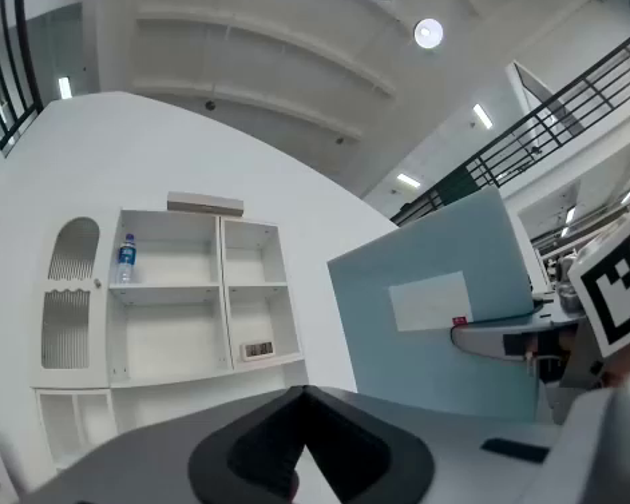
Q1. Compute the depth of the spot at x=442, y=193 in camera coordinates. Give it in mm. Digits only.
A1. 3645

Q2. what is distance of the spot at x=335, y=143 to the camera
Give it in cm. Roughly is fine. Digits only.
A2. 435

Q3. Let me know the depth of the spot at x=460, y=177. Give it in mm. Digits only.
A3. 3407

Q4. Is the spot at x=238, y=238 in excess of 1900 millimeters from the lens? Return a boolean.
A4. False

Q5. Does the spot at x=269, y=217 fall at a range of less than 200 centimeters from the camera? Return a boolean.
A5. True

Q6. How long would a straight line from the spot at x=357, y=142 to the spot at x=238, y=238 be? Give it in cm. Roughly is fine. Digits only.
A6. 464

